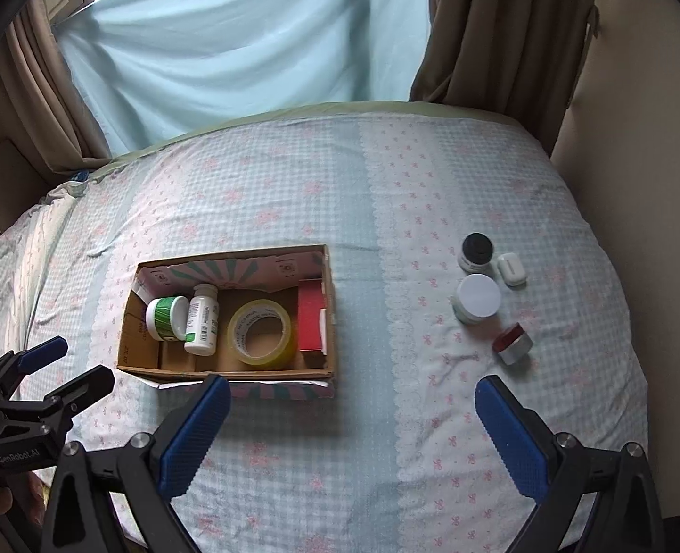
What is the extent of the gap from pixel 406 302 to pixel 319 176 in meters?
0.277

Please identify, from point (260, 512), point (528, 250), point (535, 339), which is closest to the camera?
point (260, 512)

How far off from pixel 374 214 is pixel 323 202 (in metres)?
0.088

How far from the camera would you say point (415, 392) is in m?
0.330

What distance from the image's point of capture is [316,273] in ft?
1.234

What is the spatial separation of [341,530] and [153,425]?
31.4 centimetres

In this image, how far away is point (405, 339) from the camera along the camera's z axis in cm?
36.3

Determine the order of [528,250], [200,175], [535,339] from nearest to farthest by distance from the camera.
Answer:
[535,339] < [528,250] < [200,175]

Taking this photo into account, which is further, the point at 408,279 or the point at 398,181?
the point at 398,181

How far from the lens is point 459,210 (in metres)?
0.446

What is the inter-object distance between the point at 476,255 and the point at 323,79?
2.381 feet

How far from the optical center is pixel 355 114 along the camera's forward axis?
586 mm

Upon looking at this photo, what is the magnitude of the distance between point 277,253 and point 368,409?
0.723 ft

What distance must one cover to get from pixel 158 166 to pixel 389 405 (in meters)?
0.728

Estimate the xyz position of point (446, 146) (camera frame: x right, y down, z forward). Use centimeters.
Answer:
(21.3, -26.8, 51.9)

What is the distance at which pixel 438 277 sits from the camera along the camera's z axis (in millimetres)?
399

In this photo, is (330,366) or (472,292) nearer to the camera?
(330,366)

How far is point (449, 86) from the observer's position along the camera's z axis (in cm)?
58.8

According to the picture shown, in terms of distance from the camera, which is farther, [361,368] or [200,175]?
[200,175]

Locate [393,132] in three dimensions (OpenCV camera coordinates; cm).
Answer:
(10.7, -30.0, 54.3)

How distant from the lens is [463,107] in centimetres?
62.0

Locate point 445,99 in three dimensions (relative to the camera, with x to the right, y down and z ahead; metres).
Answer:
(0.269, -0.473, 0.627)

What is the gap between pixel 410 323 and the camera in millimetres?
373
